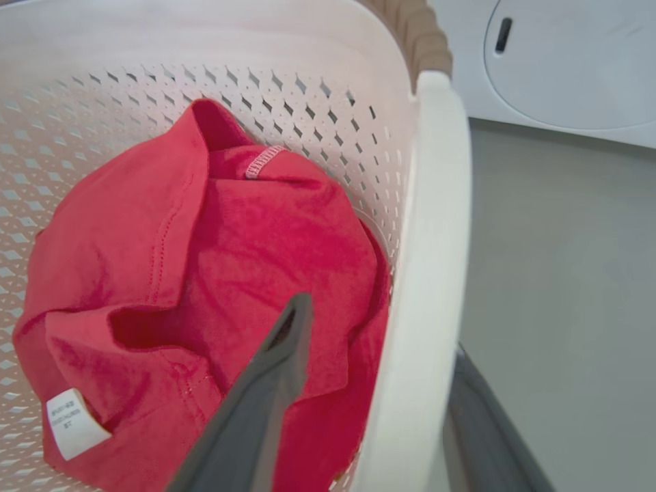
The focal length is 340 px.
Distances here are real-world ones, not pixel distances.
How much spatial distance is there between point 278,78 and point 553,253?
19.8 centimetres

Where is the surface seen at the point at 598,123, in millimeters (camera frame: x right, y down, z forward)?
(184, -85, 217)

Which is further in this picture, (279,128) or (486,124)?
(486,124)

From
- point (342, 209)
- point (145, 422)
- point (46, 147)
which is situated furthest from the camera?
point (46, 147)

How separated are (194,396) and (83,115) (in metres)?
0.188

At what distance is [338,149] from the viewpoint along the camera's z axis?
0.182 metres

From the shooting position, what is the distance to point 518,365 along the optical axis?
19.6 centimetres

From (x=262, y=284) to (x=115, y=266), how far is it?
7.5 cm

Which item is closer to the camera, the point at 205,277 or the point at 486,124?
the point at 205,277

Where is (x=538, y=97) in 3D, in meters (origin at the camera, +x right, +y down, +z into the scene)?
(0.140, -0.100, 0.218)

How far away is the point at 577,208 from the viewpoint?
21.4 cm

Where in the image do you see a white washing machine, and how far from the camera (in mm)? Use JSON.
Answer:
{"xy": [601, 61], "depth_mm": 176}

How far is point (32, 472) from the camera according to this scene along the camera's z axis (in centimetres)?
15.7

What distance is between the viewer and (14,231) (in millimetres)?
218

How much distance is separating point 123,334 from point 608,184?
0.300 m

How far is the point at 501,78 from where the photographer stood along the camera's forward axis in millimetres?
216

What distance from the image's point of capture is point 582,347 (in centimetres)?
18.8

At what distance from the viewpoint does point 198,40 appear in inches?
6.99
